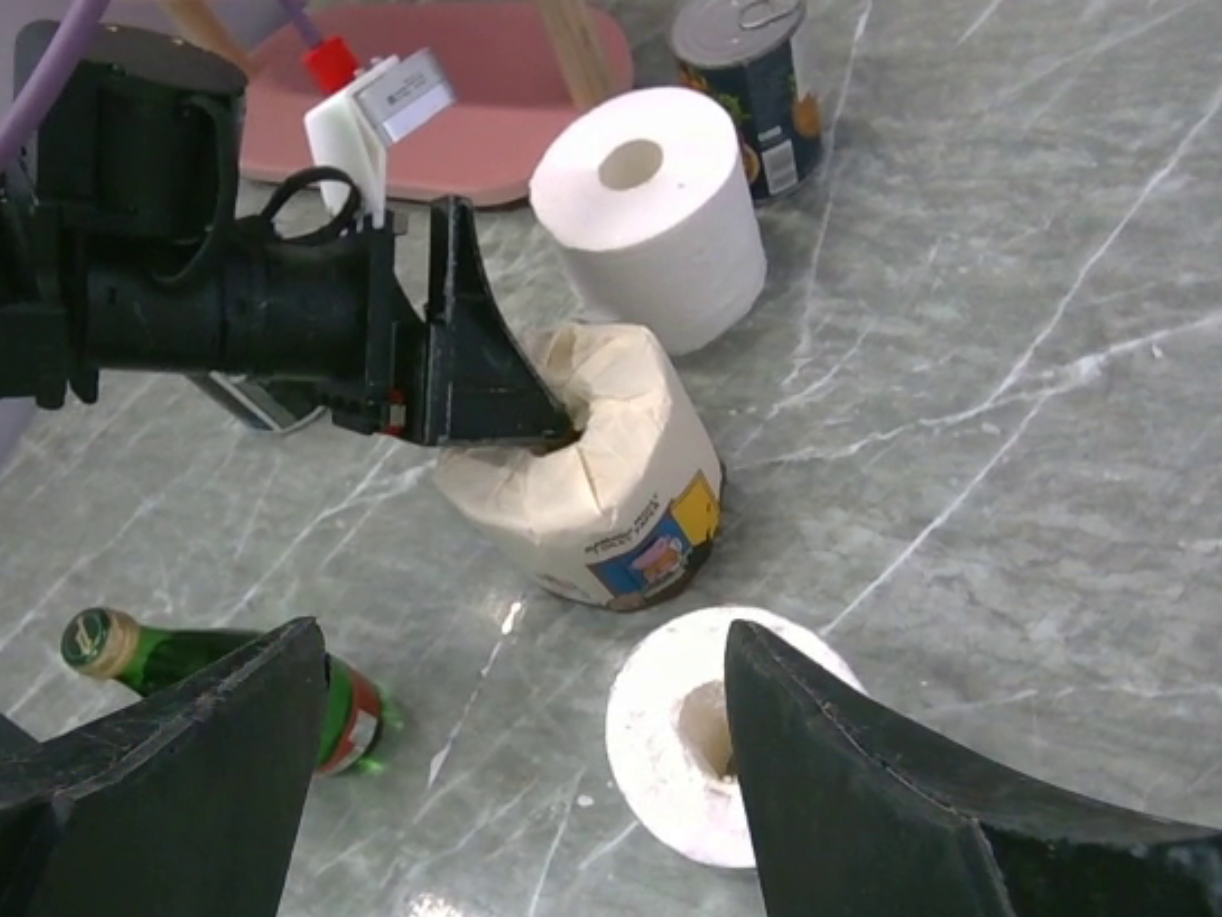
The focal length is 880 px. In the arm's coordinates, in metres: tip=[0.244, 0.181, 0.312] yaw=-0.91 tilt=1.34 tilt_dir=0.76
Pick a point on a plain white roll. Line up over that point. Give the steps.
Plain white roll: at (637, 189)
Spot straight below the gripper: (794, 843)
Gap right in the image ≈ -0.029 m
Gap up in the image ≈ 0.309 m
Image right, in the arm's axes = (cos(yaw), sin(yaw)) = (cos(-0.91), sin(-0.91)) = (0.614, -0.790)
Image up, in the arm's axes = (-sin(yaw), cos(yaw)) = (0.790, 0.614)
Move = gap right × image right + gap up × image up = -0.029 × (0.614, -0.790) + 0.309 × (0.790, 0.614) = (0.226, 0.213) m
Goal = tip + move = (0.244, 0.181) + (0.226, 0.213) = (0.470, 0.394) m
Distance to move = √(0.226² + 0.213²) = 0.311 m
Lined up already (within 0.02 m)? 0.311 ≥ 0.02, so no
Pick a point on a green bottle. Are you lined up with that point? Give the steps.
Green bottle: at (104, 644)
Spot straight below the gripper: (794, 843)
Gap right in the image ≈ -0.235 m
Gap up in the image ≈ 0.062 m
Image right, in the arm's axes = (cos(yaw), sin(yaw)) = (cos(-0.91), sin(-0.91)) = (0.614, -0.790)
Image up, in the arm's axes = (-sin(yaw), cos(yaw)) = (0.790, 0.614)
Move = gap right × image right + gap up × image up = -0.235 × (0.614, -0.790) + 0.062 × (0.790, 0.614) = (-0.095, 0.224) m
Goal = tip + move = (0.244, 0.181) + (-0.095, 0.224) = (0.149, 0.405) m
Distance to move = √((-0.095)² + 0.224²) = 0.243 m
Lined up (within 0.02 m)? 0.243 ≥ 0.02, so no
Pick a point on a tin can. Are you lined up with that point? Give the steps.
Tin can: at (738, 45)
Spot straight below the gripper: (794, 843)
Gap right in the image ≈ 0.031 m, after correcting for the viewing angle (in raw pixels, the point is left of the landing spot)
Gap up in the image ≈ 0.384 m
Image right, in the arm's axes = (cos(yaw), sin(yaw)) = (cos(-0.91), sin(-0.91)) = (0.614, -0.790)
Image up, in the arm's axes = (-sin(yaw), cos(yaw)) = (0.790, 0.614)
Move = gap right × image right + gap up × image up = 0.031 × (0.614, -0.790) + 0.384 × (0.790, 0.614) = (0.322, 0.211) m
Goal = tip + move = (0.244, 0.181) + (0.322, 0.211) = (0.566, 0.392) m
Distance to move = √(0.322² + 0.211²) = 0.385 m
Lined up (within 0.02 m)? 0.385 ≥ 0.02, so no
